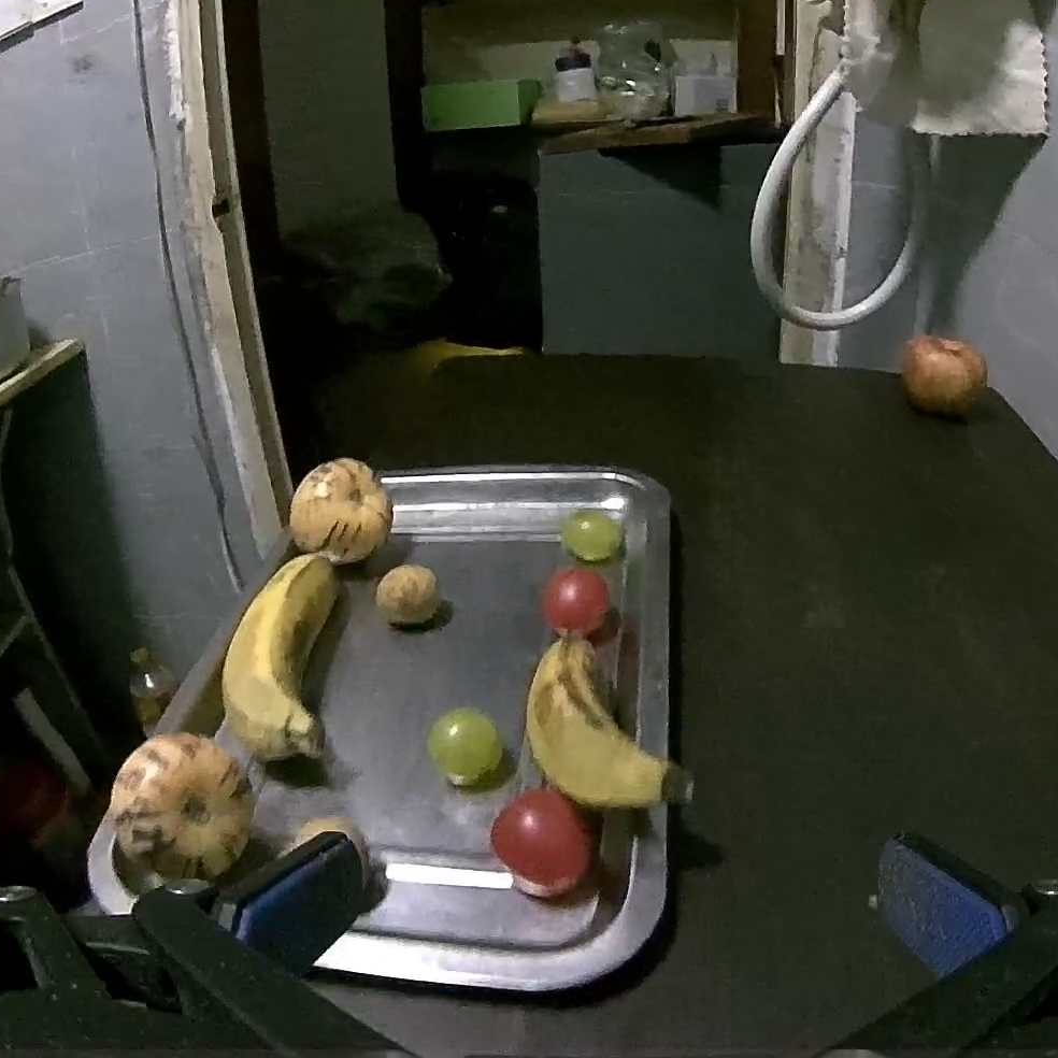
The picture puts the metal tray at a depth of 0.246 m.
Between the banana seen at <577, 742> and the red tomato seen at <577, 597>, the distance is 0.099 m.
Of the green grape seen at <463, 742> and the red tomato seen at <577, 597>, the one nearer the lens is the green grape.
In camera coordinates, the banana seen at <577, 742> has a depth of 0.257 m.
